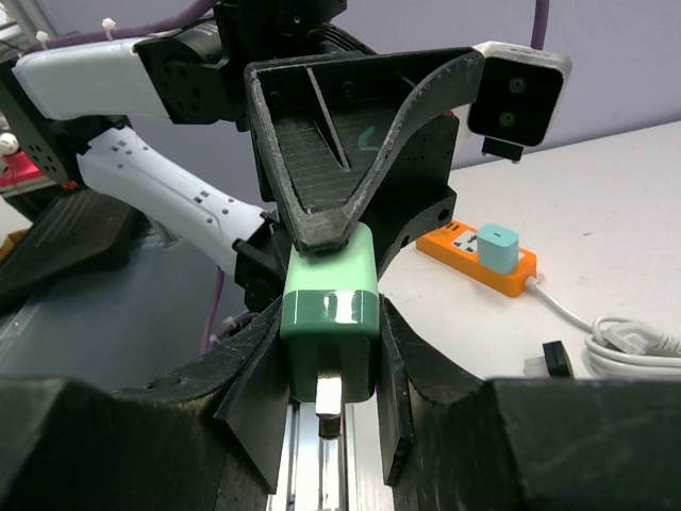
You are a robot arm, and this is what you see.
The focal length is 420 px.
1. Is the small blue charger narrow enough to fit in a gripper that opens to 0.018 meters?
no
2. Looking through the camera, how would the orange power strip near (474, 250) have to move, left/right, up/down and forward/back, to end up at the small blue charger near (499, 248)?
0.009 meters to the right, then 0.002 meters up, then 0.060 meters back
